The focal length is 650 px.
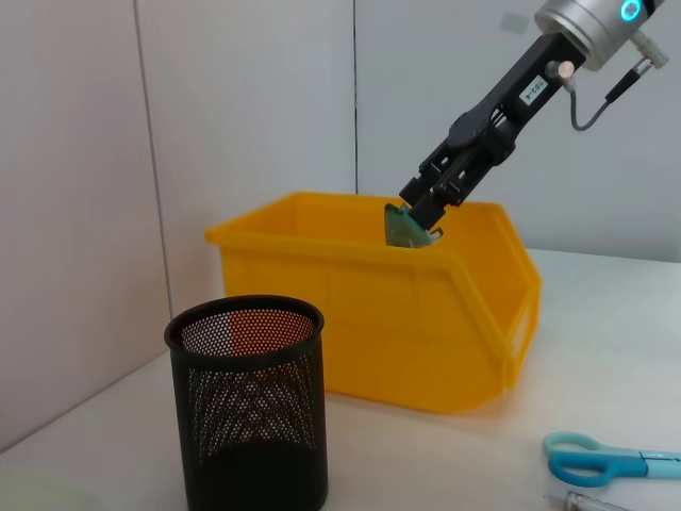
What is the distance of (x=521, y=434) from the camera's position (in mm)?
416

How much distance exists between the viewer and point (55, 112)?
414 millimetres

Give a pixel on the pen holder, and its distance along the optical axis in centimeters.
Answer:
[246, 405], 31.3 centimeters

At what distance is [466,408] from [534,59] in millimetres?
232

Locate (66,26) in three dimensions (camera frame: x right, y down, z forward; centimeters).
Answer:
(-16.8, -14.7, 41.2)

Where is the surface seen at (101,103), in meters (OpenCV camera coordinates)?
(-0.158, -0.106, 0.447)

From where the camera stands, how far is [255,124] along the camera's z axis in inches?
24.79

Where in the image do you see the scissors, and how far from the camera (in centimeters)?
(611, 459), 37.3 centimeters

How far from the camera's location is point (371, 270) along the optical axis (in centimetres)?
41.9

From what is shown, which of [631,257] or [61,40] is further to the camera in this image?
[631,257]

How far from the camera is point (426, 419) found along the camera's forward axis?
43.5 cm

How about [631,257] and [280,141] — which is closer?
[280,141]

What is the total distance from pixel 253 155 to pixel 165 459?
325 millimetres

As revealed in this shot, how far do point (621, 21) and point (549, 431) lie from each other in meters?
0.262

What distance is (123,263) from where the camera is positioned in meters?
0.488

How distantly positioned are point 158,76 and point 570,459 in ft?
1.273

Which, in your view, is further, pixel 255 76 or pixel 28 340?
pixel 255 76

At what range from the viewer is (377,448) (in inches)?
15.94

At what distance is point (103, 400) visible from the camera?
18.53 inches
